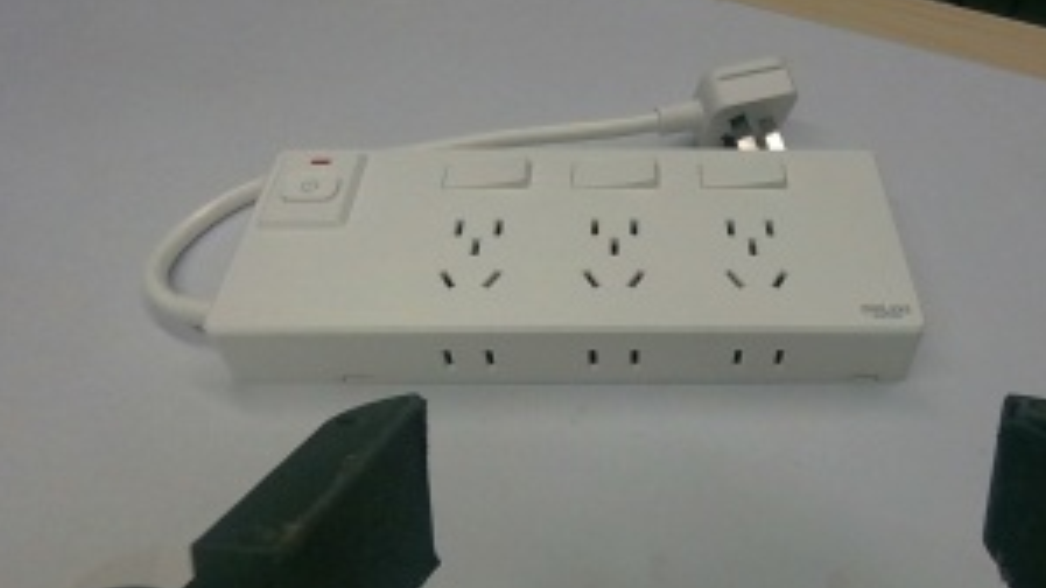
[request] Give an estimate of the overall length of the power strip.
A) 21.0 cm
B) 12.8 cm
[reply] A
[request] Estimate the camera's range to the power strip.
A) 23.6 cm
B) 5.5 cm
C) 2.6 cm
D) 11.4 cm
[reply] A
